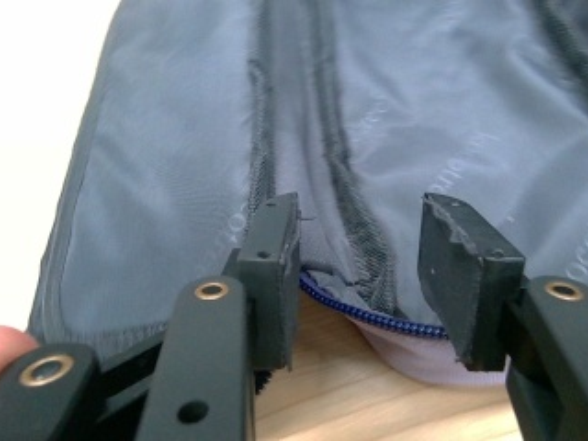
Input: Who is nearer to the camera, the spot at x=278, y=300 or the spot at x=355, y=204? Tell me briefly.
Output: The spot at x=278, y=300 is nearer.
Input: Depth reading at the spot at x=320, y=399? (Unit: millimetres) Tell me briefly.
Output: I'd estimate 124 millimetres.
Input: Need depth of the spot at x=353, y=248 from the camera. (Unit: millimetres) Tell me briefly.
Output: It's 139 millimetres away.
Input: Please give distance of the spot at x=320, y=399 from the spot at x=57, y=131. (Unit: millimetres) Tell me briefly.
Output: Roughly 173 millimetres in a straight line.
